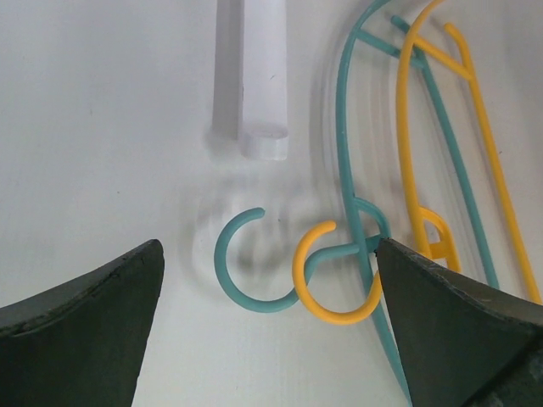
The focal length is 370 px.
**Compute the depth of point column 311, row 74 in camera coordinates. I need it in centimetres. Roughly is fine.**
27 cm

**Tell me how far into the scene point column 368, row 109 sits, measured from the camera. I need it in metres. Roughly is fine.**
0.27 m

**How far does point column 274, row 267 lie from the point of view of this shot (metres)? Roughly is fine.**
0.23 m

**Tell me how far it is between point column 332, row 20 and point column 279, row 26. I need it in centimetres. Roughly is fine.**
6 cm

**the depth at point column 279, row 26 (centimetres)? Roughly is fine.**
25 cm

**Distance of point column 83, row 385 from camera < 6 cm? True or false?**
False

